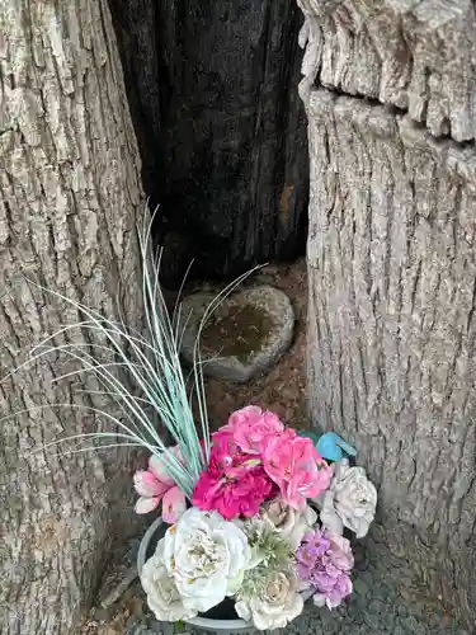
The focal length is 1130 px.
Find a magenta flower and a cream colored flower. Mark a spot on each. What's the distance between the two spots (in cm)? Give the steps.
Magenta flower: pixel (231, 480), depth ~ 111.3 cm
Cream colored flower: pixel (206, 558), depth ~ 107.3 cm
Gap in the image plane ~ 7.2 cm
Depth gap = 111.3 - 107.3 = 4.0 cm
Total distance = sqrt(gap in the image plane**2 + depth gap**2) = sqrt(7.2**2 + 4.0**2) = 8.2 cm
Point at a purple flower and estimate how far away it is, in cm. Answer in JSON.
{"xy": [325, 567], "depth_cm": 113.5}
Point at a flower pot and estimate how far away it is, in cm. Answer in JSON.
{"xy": [215, 614], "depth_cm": 114.6}
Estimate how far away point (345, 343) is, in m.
1.15
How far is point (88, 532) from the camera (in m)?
1.23
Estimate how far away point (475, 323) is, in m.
1.04
